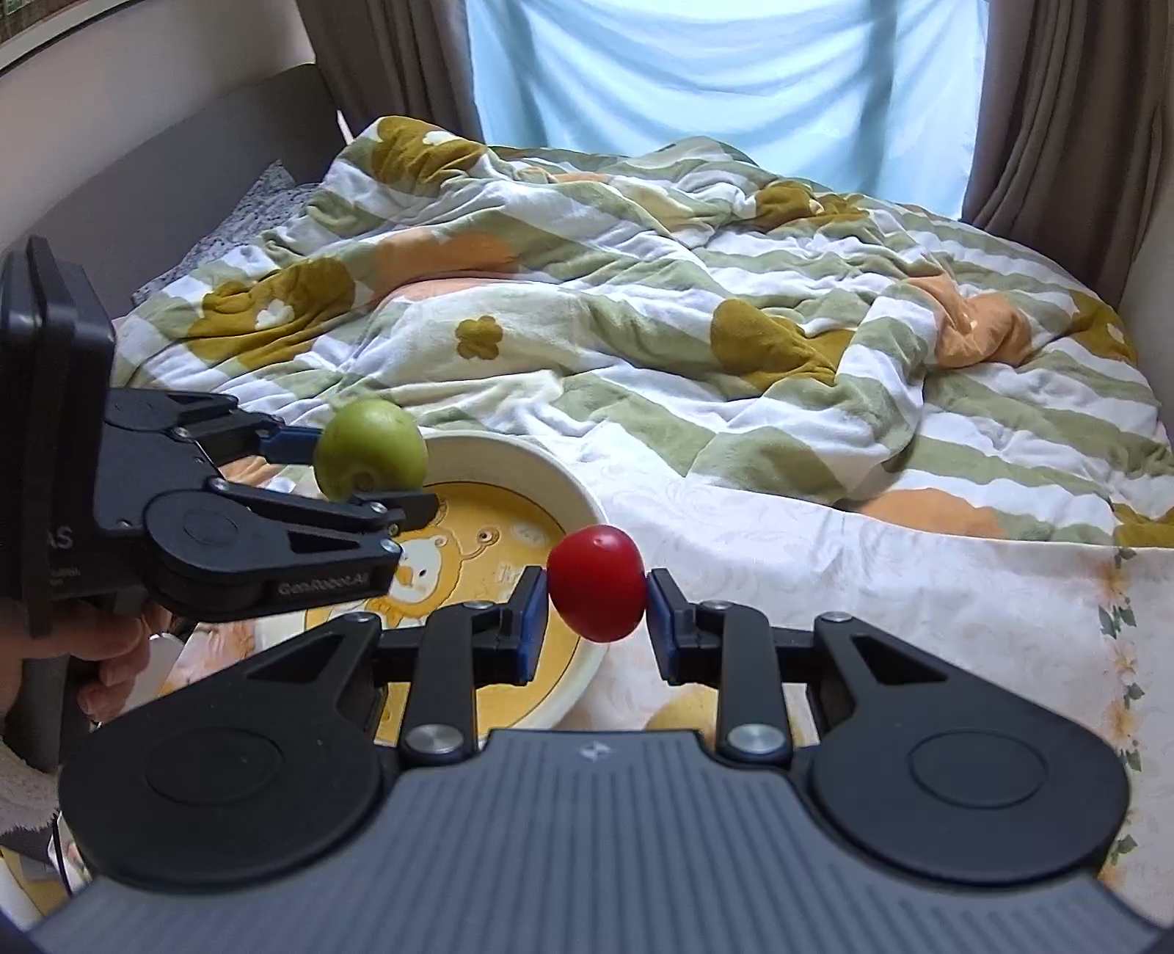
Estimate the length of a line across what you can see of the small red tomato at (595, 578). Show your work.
Actual size: about 3.1 cm
Endpoints: (586, 527), (607, 641)
Apparent size = sqrt((607 - 586)^2 + (641 - 527)^2) = 116 px
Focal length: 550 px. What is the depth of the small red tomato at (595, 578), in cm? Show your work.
Distance = focal length * actual size / apparent size = 550 * 3.1 / 116 = 14.7 cm
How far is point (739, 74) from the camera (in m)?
1.042
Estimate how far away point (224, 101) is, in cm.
89.7
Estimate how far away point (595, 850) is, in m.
0.041
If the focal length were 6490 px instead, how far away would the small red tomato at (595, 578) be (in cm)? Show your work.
Distance = focal length * actual size / apparent size = 6490 * 3.1 / 116 = 173.4 cm
